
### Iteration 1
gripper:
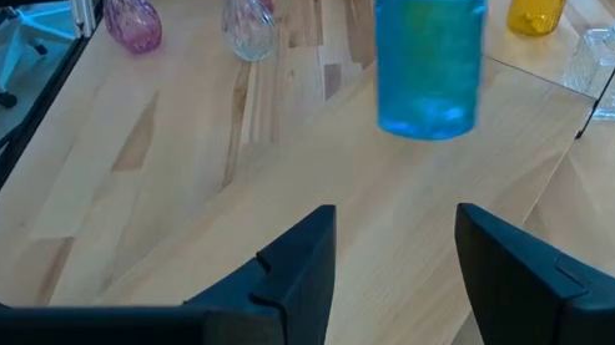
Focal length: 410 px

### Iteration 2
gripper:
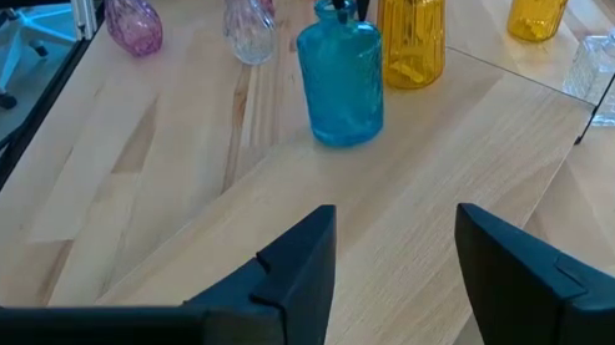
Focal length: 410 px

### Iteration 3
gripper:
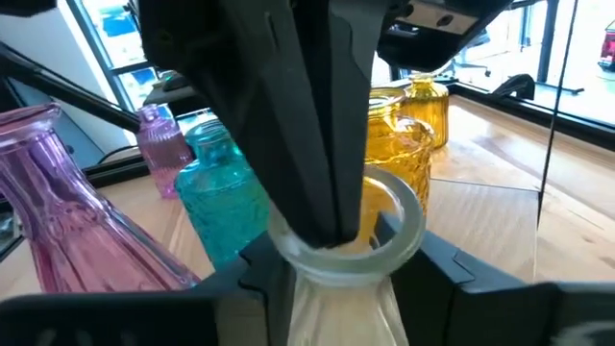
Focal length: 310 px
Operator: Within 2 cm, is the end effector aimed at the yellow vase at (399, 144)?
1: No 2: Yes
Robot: 1: No
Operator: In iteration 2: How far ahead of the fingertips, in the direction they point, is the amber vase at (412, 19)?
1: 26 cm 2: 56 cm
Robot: 1: 26 cm
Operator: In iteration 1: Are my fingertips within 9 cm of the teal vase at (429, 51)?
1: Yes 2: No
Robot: 2: No
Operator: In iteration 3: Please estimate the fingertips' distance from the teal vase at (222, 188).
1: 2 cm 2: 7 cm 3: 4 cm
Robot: 2: 7 cm
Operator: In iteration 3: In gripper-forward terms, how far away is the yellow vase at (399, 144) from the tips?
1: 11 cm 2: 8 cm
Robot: 2: 8 cm
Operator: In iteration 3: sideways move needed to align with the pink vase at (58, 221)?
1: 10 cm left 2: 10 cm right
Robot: 1: 10 cm left
